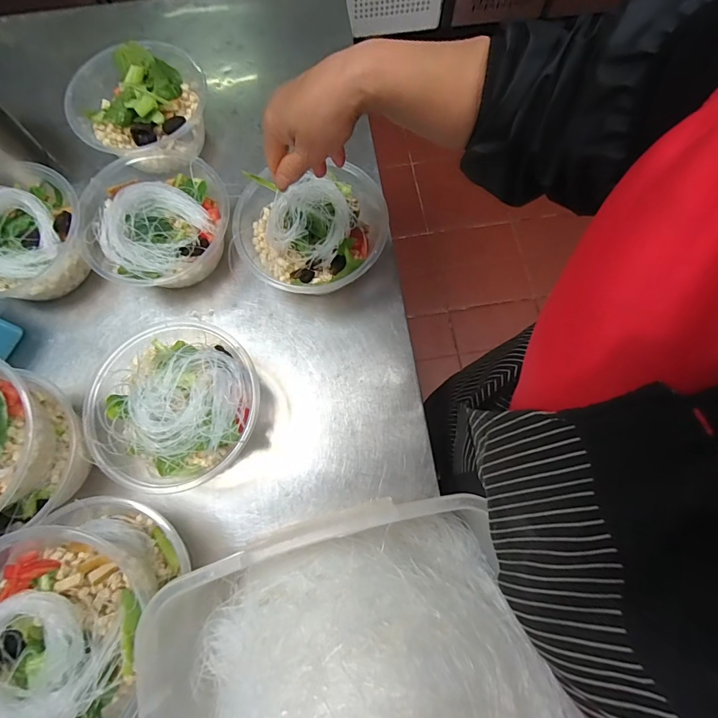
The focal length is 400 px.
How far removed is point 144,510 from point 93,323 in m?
0.26

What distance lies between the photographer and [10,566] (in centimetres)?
32.0

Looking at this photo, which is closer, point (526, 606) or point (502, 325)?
point (526, 606)

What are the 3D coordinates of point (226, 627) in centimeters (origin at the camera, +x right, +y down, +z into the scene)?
(-10.8, 21.9, 32.6)

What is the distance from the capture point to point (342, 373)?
1.542 ft

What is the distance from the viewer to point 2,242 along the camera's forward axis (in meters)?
0.45

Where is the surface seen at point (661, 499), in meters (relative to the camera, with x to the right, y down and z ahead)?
(0.124, 0.057, 0.164)

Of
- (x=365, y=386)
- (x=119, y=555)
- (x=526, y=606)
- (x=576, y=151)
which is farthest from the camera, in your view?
(x=365, y=386)

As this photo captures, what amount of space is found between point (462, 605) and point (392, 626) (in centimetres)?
6.0

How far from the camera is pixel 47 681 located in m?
0.28

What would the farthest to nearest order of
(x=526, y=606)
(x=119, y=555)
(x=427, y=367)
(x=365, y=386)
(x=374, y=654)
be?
(x=427, y=367) → (x=365, y=386) → (x=119, y=555) → (x=374, y=654) → (x=526, y=606)

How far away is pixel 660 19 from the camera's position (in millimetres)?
226

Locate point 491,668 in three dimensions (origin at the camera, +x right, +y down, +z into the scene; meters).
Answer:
(0.095, 0.221, 0.287)

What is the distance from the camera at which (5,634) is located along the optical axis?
29.6cm

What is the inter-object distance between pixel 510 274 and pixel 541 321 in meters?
1.17

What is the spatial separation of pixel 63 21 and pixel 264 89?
1.121 ft

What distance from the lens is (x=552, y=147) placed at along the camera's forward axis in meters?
0.29

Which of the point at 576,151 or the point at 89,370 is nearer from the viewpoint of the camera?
the point at 576,151

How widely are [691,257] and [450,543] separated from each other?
11.78 inches

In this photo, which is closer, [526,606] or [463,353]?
[526,606]

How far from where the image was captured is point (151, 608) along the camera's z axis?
0.29 metres

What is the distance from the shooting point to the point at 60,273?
0.47 meters

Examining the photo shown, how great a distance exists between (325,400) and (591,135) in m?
0.34
